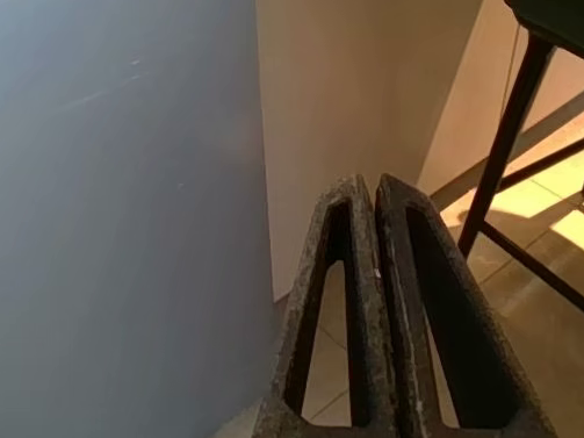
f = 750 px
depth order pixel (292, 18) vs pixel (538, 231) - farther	pixel (538, 231)
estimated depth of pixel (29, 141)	0.688m
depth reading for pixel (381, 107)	1.250m
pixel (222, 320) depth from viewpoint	1.056m
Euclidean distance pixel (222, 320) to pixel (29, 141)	0.450m
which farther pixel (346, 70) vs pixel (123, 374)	pixel (346, 70)
